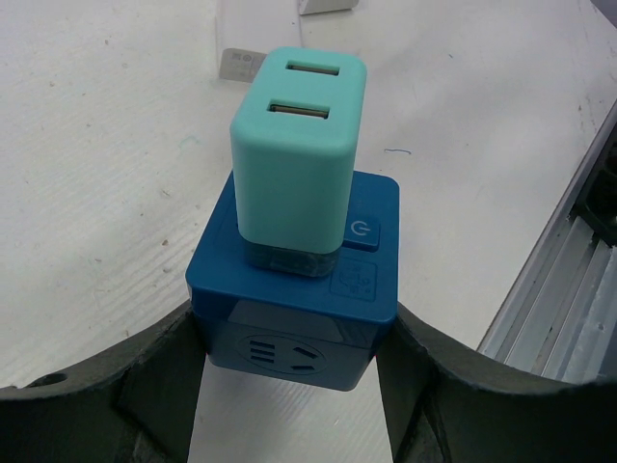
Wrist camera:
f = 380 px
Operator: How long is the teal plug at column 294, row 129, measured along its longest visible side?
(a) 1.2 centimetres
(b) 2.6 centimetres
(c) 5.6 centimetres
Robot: c
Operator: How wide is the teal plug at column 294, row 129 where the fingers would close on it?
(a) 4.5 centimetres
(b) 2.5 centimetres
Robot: b
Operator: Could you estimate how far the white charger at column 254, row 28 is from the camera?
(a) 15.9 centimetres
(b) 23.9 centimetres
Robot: b
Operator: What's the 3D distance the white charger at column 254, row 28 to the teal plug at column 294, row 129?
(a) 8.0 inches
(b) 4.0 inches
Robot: a
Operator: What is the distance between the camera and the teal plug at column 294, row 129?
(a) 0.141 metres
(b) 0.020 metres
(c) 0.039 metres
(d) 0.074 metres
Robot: d
